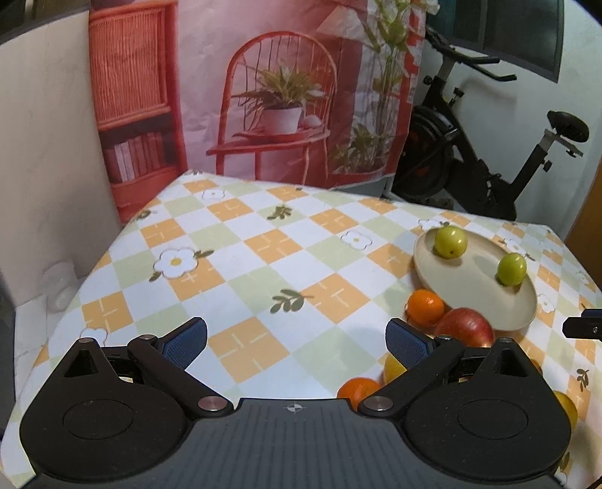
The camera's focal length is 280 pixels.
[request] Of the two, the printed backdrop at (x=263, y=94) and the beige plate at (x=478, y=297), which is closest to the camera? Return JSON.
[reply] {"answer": "beige plate"}
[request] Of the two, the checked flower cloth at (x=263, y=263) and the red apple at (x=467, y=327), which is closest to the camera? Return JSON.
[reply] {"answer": "red apple"}
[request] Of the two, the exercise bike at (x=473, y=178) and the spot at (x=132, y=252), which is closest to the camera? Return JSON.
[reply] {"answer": "spot at (x=132, y=252)"}
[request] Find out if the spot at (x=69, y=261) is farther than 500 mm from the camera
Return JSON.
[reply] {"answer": true}
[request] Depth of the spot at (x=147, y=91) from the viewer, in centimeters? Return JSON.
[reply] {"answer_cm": 51.5}
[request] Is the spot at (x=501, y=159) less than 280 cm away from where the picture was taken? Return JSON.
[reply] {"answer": true}
